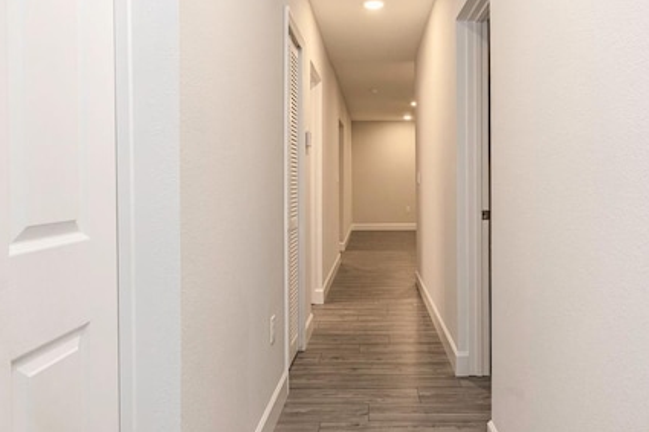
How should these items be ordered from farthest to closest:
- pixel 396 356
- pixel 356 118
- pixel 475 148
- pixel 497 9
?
1. pixel 356 118
2. pixel 396 356
3. pixel 475 148
4. pixel 497 9

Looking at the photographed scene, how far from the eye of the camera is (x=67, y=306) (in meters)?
1.15

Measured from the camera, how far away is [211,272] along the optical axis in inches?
62.7

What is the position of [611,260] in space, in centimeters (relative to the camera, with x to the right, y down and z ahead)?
(62, 9, 110)

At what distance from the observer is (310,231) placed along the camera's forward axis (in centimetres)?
429

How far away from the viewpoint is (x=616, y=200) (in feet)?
3.52

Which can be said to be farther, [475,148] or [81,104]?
[475,148]

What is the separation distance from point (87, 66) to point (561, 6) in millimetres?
1188

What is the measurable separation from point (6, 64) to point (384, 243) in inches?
350

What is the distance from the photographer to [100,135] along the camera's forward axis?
48.9 inches

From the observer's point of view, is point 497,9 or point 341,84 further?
point 341,84

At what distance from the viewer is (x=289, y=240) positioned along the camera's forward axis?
3242 millimetres

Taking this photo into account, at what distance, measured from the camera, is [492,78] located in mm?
2118

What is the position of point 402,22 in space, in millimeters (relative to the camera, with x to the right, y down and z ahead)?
(661, -1645, 4311)

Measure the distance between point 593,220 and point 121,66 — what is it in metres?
1.19

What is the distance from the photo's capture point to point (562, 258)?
4.57 ft

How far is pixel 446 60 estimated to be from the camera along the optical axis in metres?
3.37

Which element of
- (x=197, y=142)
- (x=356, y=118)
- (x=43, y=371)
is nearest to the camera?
(x=43, y=371)

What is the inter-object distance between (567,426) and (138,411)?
1106 millimetres

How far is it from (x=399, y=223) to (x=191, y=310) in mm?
10655

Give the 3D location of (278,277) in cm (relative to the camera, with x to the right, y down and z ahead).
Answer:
(-23, 30, 271)

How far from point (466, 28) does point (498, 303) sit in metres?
1.70

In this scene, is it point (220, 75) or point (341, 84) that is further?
point (341, 84)
